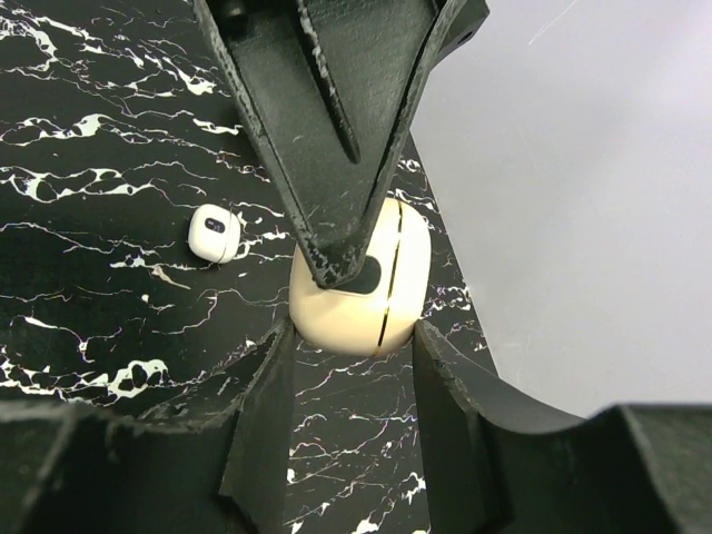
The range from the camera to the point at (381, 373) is 0.500 meters.
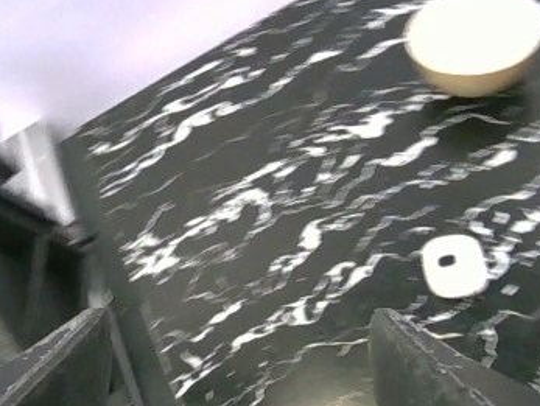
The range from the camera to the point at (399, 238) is 0.556 meters.
